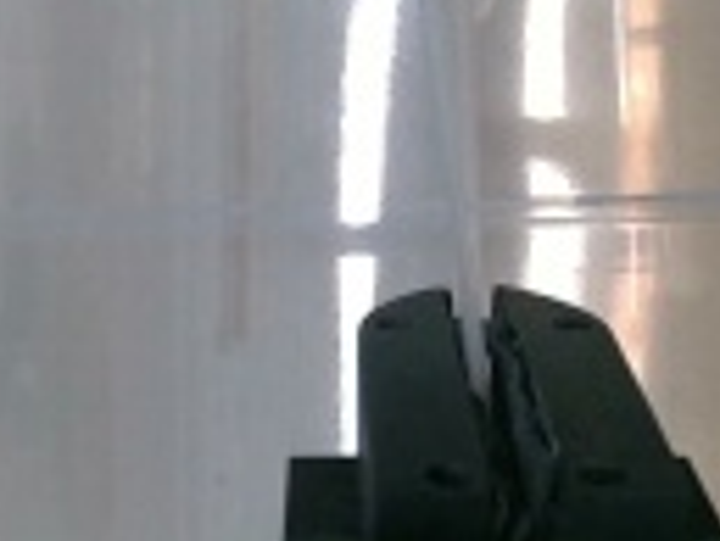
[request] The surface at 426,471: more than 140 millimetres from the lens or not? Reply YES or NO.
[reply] NO
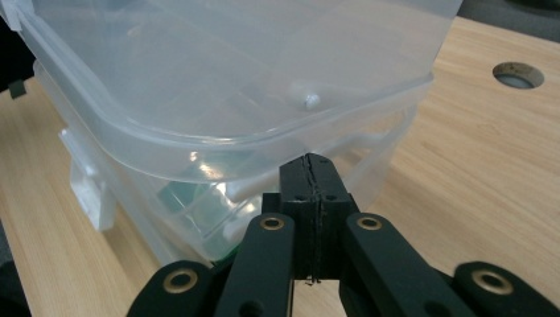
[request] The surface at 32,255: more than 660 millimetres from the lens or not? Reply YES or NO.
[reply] NO
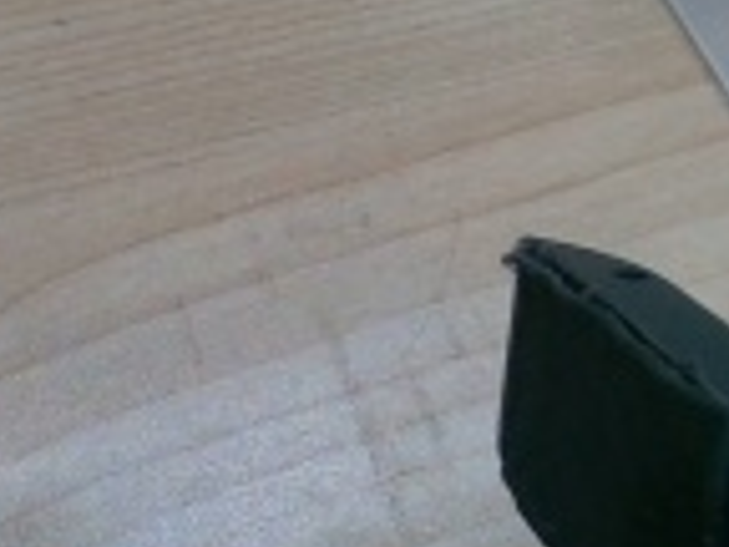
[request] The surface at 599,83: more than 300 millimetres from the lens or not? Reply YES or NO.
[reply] NO
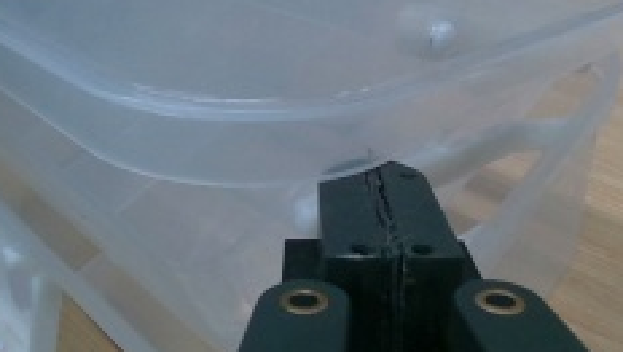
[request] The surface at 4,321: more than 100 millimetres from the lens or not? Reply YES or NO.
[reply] YES
